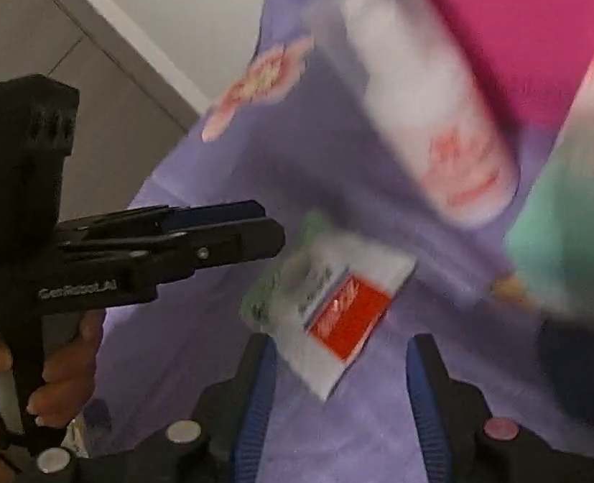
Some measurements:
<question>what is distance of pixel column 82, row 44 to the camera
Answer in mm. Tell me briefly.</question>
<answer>1216 mm from the camera.</answer>
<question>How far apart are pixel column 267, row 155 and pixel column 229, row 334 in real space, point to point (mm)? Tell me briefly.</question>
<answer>About 160 mm apart.</answer>
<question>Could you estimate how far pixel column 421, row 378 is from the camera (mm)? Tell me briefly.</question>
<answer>It's roughly 99 mm from the lens.</answer>
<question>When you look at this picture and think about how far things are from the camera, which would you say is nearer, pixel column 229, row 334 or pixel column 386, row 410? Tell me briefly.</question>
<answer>The nearer one is pixel column 386, row 410.</answer>
